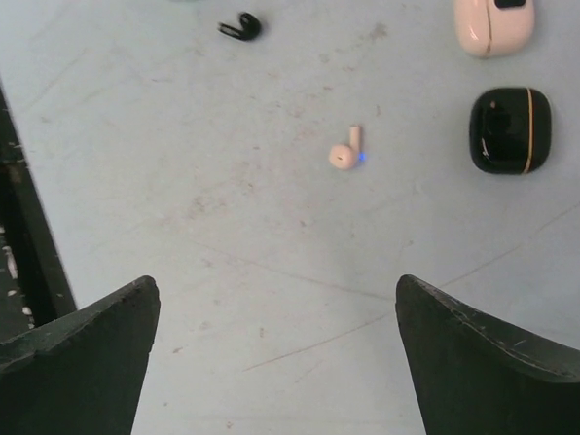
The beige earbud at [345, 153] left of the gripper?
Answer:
no
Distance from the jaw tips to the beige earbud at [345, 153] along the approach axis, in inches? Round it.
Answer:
5 inches
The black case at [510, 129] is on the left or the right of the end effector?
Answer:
right
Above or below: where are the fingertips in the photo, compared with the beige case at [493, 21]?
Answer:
below
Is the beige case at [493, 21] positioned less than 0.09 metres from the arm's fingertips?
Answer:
no
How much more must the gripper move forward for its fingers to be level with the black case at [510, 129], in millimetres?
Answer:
121 millimetres
